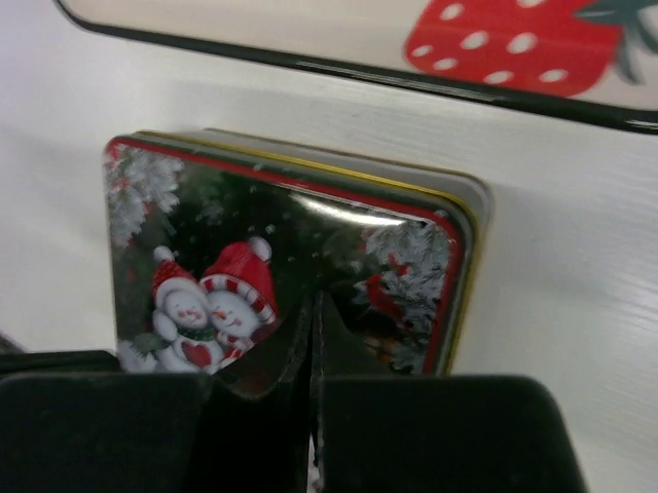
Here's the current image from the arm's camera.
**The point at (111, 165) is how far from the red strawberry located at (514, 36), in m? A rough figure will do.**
About 0.17 meters.

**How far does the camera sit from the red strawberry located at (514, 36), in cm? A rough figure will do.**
Roughly 15 centimeters from the viewpoint.

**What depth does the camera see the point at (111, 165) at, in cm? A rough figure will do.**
It's 18 centimeters away.

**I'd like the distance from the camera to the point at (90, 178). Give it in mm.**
I'd estimate 306 millimeters.

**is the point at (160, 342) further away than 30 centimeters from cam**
no

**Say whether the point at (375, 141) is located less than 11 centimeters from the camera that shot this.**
no

